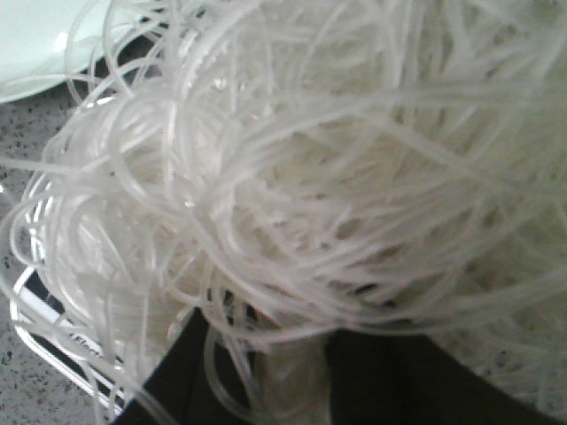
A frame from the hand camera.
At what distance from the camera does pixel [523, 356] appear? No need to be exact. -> ~9 centimeters
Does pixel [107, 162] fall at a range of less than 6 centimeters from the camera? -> No
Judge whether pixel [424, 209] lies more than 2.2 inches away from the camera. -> Yes
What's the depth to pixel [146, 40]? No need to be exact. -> ~16 centimeters
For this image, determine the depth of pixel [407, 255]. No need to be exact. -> ~8 centimeters
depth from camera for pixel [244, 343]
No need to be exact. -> ~8 centimeters
